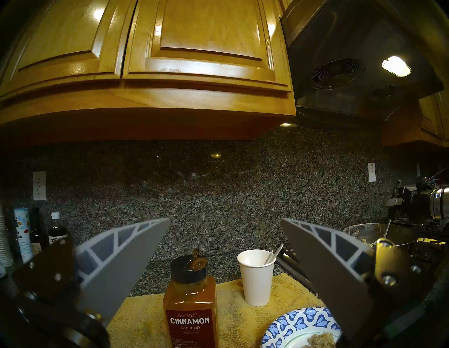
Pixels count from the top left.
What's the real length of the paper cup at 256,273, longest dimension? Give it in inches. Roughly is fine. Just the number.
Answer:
5
